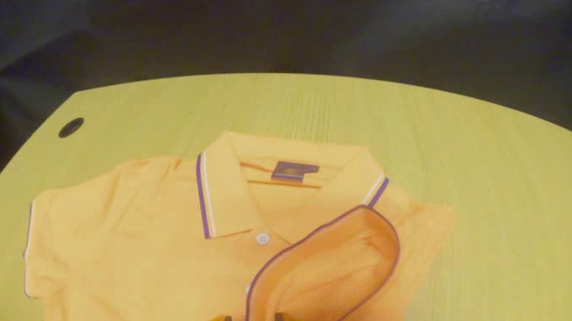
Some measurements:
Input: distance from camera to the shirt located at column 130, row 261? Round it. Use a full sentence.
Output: The shirt located at column 130, row 261 appears at a camera distance of 18 centimeters.
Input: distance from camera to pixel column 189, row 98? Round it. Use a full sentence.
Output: Pixel column 189, row 98 appears at a camera distance of 38 centimeters.
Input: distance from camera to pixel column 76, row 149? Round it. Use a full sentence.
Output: Pixel column 76, row 149 appears at a camera distance of 30 centimeters.
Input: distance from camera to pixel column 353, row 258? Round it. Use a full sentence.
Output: Pixel column 353, row 258 appears at a camera distance of 18 centimeters.
